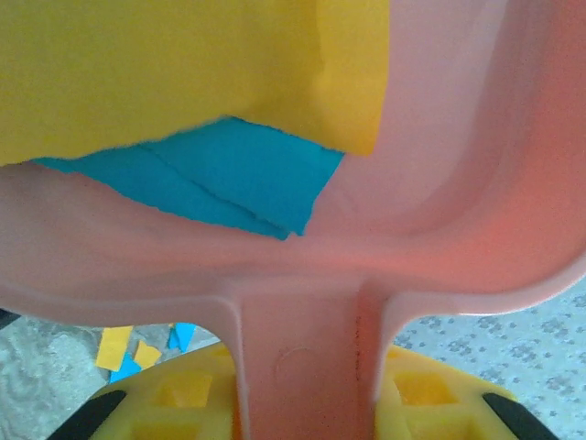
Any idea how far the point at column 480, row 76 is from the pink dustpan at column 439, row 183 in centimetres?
2.9
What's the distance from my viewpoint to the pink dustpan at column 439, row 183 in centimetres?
9.5
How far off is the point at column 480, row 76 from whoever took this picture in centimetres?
9.2
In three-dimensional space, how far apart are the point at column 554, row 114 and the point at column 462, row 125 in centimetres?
2.0
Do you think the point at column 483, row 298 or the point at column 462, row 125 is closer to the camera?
point at column 483, row 298
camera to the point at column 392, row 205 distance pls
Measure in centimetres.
9.4
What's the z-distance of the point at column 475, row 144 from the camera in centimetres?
9.3
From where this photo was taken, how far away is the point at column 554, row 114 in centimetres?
8.4
